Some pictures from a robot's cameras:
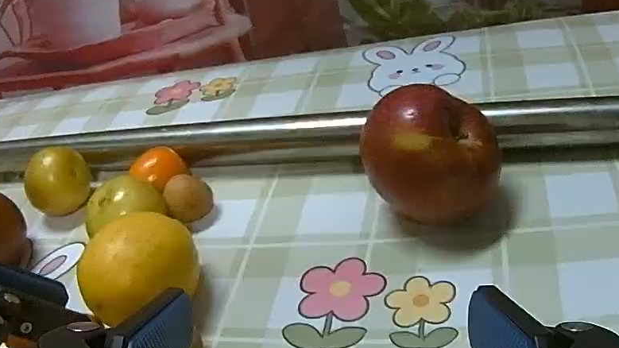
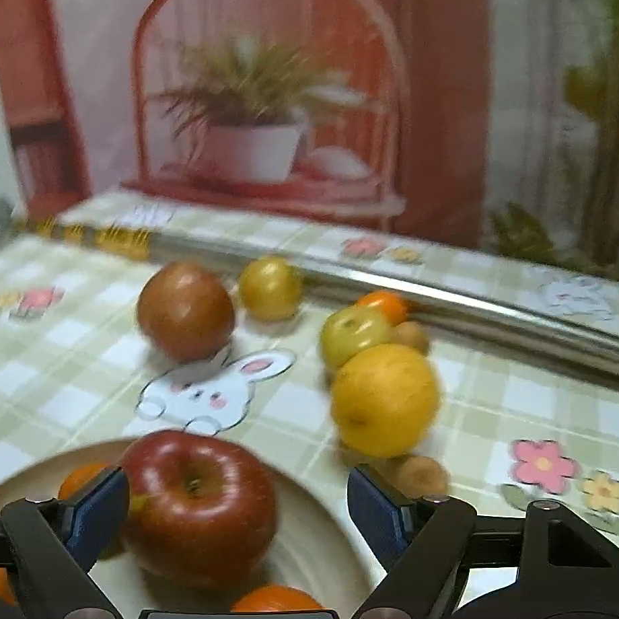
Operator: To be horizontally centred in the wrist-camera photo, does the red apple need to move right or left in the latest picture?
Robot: Right
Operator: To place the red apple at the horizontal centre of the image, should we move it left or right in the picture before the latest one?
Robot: Left
